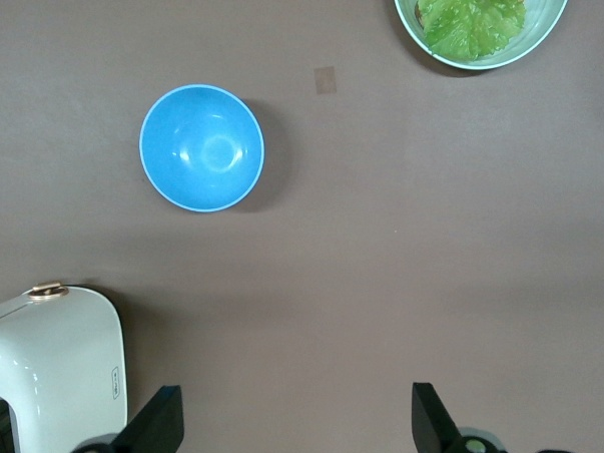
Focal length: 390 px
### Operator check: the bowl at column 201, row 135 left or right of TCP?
I'd say left.

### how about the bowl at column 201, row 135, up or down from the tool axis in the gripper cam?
Head up to aim at the bowl at column 201, row 135.

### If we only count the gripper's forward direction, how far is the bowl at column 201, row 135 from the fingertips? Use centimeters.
Still 31cm.

